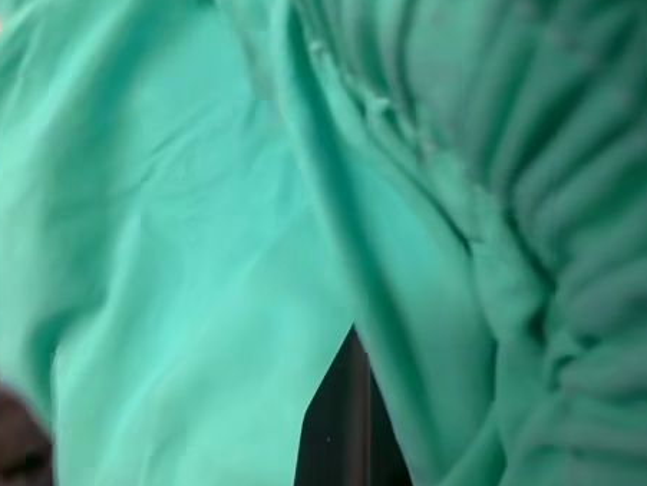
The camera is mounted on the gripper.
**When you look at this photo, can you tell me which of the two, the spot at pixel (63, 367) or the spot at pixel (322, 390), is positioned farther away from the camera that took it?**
The more distant is the spot at pixel (63, 367).

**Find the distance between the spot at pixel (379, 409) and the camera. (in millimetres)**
Its depth is about 70mm.

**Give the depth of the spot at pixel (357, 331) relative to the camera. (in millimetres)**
Estimated at 73mm.

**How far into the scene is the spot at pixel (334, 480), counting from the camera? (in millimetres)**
Roughly 64mm.

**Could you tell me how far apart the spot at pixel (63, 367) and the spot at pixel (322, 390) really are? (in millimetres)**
105mm

